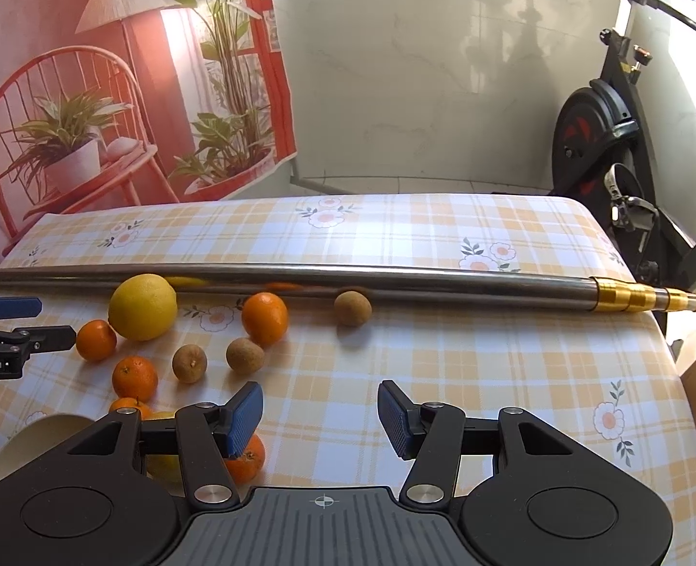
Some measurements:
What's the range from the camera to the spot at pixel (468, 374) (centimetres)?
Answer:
about 24.3 cm
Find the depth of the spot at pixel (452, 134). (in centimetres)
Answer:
about 125.6 cm
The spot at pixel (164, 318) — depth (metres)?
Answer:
about 0.270 m
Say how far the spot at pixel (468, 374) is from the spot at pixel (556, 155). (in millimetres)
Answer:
about 1175 mm
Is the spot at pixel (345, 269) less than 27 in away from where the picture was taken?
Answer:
yes
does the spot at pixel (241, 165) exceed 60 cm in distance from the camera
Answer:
yes
